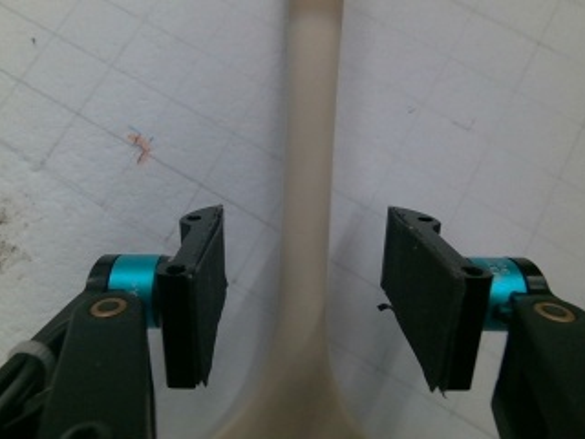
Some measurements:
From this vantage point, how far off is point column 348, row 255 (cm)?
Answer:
12.1cm
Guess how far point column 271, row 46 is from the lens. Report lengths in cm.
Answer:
13.2cm
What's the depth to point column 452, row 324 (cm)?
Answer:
6.9cm
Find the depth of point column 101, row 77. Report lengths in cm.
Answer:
12.6cm
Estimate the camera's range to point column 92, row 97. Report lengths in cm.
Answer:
12.5cm
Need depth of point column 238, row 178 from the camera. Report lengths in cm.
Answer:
12.3cm
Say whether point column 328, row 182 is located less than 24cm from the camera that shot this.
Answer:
Yep
